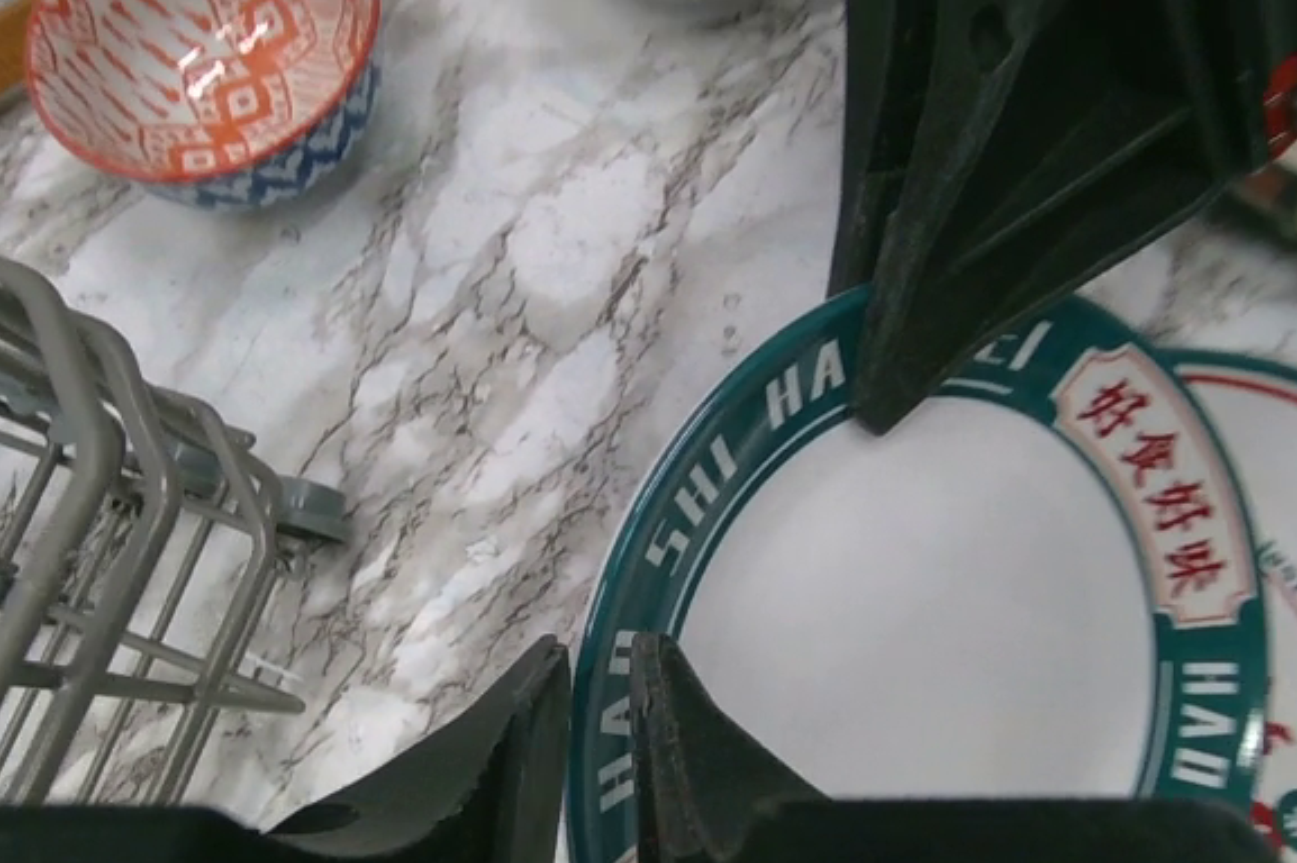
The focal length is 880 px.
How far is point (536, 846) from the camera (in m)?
0.115
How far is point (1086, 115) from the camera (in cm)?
15.7
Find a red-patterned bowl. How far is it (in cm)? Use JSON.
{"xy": [196, 70], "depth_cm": 32.7}
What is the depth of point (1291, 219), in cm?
27.6
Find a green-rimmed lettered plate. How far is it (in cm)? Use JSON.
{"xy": [927, 601], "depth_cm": 20.3}
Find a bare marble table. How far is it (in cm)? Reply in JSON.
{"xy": [522, 331], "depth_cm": 31.0}
